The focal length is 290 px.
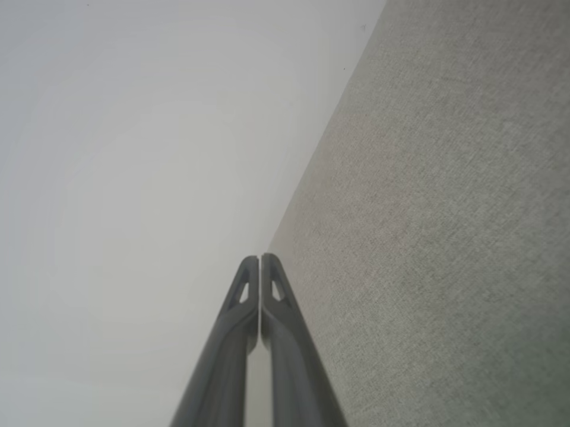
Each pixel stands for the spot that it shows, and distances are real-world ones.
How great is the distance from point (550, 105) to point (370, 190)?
122mm

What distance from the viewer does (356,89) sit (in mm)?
322

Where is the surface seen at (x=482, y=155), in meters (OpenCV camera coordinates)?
(0.104, -0.031, 0.163)

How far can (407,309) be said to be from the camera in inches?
7.25

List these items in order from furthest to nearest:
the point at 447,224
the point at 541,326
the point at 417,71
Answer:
the point at 417,71 > the point at 447,224 > the point at 541,326

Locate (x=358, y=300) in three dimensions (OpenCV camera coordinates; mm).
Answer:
(55, 65, 224)

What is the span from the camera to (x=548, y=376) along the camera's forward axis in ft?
0.39

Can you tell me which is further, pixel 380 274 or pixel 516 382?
pixel 380 274

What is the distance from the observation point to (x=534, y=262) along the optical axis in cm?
13.2

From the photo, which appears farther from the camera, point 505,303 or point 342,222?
point 342,222

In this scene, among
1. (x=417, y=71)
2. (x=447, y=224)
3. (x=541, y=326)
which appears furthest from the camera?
(x=417, y=71)

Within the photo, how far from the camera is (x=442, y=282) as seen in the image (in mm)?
168

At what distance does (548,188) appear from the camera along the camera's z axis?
5.20 inches

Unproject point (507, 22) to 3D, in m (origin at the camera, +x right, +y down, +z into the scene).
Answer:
(0.123, -0.106, 0.166)

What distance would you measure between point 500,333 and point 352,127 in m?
0.22

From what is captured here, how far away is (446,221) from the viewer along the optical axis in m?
0.17

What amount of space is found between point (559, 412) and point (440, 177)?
121 millimetres

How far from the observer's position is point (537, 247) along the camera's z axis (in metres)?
0.13

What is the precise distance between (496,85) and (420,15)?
0.425ft

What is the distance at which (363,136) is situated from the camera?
10.95 inches

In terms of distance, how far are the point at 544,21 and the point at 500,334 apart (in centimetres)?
15.2

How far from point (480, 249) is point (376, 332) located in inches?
3.43

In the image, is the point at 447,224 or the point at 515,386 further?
the point at 447,224
